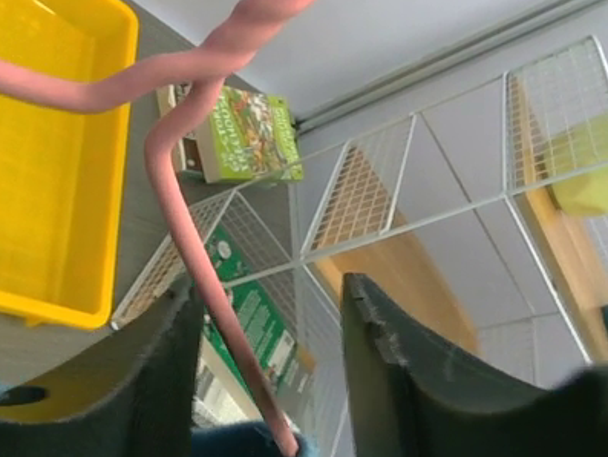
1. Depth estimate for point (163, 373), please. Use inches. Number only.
3.7
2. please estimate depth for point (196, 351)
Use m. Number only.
0.131
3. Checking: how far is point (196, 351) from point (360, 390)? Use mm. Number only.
37
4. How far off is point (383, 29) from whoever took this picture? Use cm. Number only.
89.1
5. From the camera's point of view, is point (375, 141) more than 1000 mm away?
no
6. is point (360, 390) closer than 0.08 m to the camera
no
